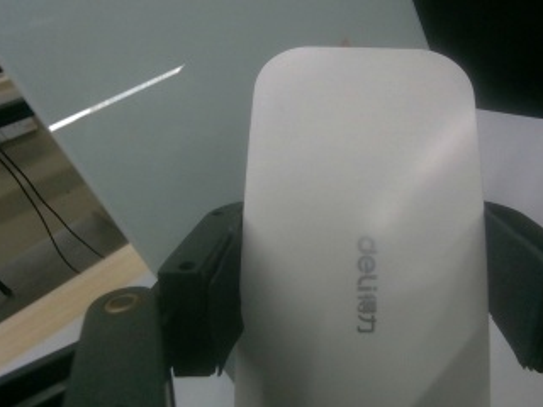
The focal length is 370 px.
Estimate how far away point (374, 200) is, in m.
0.089
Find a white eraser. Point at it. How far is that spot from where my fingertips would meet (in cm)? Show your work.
Where the fingertips would meet: pixel (355, 228), depth ≈ 11.4 cm
White eraser: pixel (365, 336), depth ≈ 8.4 cm
Forward = object depth - fingertip depth = 8.4 - 11.4 = -3.0 cm
Right of the fingertips ≈ 0.0 cm
Down from the fingertips ≈ 2.3 cm
Straight-line distance = √(forward² + right² + down²) = √((-3.0)² + 0.0² + 2.3²) = 3.8 cm
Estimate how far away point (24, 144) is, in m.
1.132
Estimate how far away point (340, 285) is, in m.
0.086
